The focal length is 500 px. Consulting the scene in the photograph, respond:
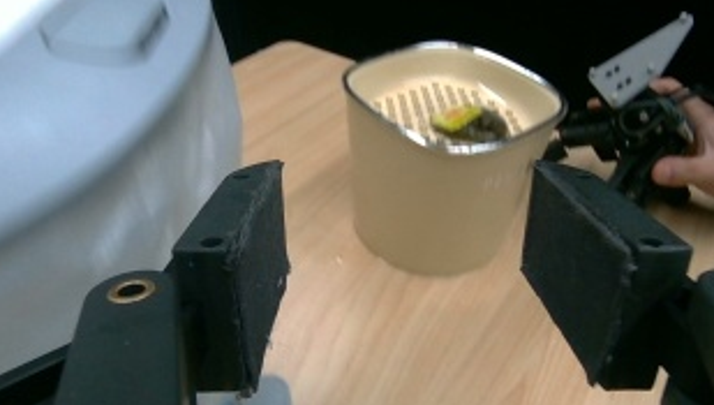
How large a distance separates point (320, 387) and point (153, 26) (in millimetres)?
253

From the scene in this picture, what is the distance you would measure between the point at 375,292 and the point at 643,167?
9.71 inches

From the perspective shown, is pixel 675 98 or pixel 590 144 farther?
pixel 590 144

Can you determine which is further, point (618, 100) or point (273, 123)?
point (273, 123)

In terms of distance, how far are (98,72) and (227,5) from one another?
1.583 meters

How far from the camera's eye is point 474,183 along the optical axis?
334 mm

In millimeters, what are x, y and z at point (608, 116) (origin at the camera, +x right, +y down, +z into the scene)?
(221, -75, 434)

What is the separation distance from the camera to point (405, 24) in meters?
1.198

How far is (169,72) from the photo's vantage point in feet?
0.394

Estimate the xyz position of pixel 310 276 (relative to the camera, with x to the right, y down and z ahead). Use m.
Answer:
(-0.036, 0.058, 0.393)

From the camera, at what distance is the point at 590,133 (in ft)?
1.492

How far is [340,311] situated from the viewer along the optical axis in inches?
14.50

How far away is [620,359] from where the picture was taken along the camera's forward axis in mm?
80

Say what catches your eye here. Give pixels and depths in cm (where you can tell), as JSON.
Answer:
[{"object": "cooker", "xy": [21, 135]}, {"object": "cream pot", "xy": [449, 181], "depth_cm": 33.1}]

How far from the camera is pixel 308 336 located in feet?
1.151

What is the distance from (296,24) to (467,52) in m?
1.226

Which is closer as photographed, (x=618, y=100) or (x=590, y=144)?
(x=618, y=100)

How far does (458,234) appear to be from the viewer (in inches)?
14.47
